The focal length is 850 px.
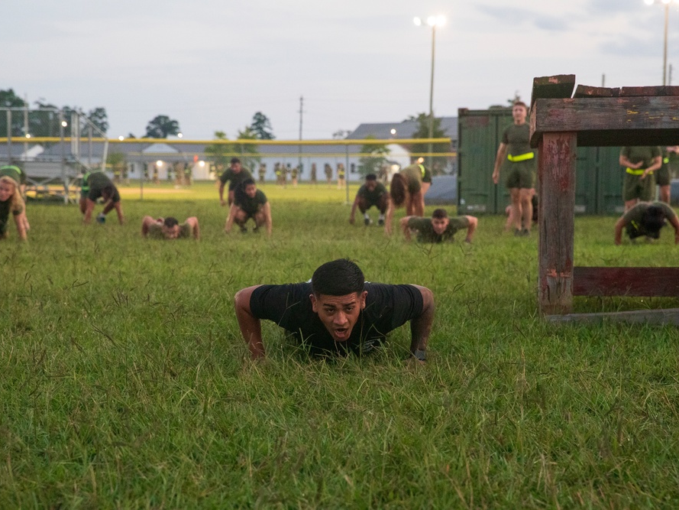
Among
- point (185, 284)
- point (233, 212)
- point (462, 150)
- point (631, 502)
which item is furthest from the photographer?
point (462, 150)

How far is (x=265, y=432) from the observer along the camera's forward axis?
3471 mm

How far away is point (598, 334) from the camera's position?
5.28 m

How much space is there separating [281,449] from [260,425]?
14.7 inches

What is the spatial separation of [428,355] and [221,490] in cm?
203

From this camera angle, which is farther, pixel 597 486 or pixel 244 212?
pixel 244 212

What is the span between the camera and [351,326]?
436 centimetres

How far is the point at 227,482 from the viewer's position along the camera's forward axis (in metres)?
2.98

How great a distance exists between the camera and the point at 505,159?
2234cm

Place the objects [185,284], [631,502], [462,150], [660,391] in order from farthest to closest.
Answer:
[462,150] > [185,284] > [660,391] > [631,502]

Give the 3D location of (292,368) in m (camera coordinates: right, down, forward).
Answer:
(-0.25, 0.59, 4.44)

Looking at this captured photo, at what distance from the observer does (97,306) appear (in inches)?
252

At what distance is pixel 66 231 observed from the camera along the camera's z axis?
1456cm

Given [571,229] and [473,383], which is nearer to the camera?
[473,383]

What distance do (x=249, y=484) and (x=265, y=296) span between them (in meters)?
1.76

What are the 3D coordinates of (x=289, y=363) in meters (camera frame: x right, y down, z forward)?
(-0.27, 0.58, 4.55)

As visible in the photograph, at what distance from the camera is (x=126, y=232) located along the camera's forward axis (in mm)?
14406

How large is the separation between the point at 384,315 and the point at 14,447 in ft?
6.58

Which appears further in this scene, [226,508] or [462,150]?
[462,150]

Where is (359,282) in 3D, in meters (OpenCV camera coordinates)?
(0.10, 0.14, 4.23)

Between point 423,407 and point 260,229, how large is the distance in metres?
11.7

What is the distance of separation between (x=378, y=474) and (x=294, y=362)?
149 centimetres

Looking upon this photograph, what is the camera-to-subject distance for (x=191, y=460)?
311 centimetres
